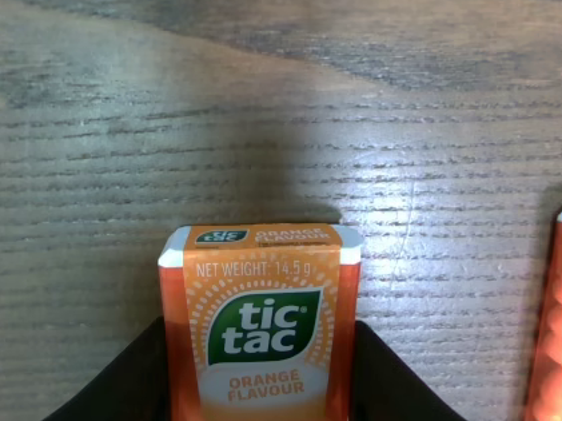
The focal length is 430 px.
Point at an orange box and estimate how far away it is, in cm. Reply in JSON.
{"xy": [259, 279], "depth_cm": 7.8}
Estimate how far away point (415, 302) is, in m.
0.099
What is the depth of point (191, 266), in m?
0.078
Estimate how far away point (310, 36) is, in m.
0.086
